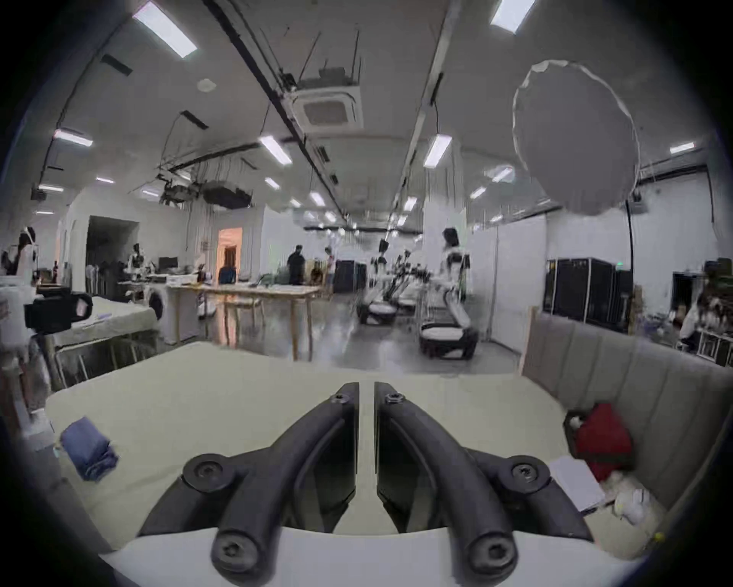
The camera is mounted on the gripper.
The estimated distance from the green-covered bed located at (237, 417) to the spot at pixel (370, 211) is 29.1 feet.
The estimated distance from the spot at pixel (448, 326) to the spot at pixel (246, 304) is 9.0 feet.
The estimated distance from the spot at pixel (234, 412) to the spot at pixel (522, 276) is 10.1 feet.
